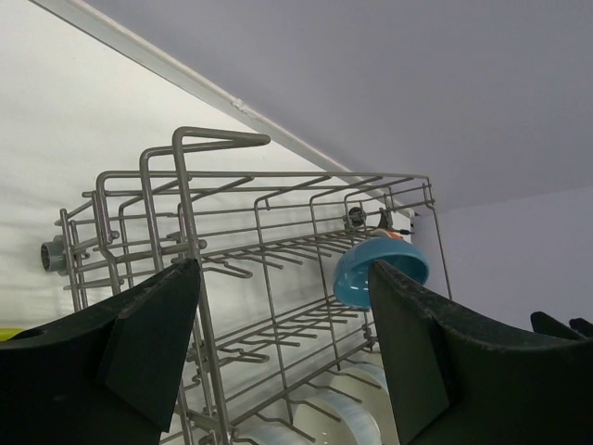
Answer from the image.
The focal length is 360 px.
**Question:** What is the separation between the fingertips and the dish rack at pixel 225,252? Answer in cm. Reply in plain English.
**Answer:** The distance separating the dish rack at pixel 225,252 from the fingertips is 31.0 cm.

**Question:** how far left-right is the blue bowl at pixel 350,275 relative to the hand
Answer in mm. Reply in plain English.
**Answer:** The left/right displacement of the blue bowl at pixel 350,275 relative to the tool tip is 67 mm to the right.

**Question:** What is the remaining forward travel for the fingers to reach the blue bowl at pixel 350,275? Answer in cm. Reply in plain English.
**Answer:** Ignoring sideways offset, the blue bowl at pixel 350,275 is ahead of the fingertips along the approach axis by 14.5 cm.

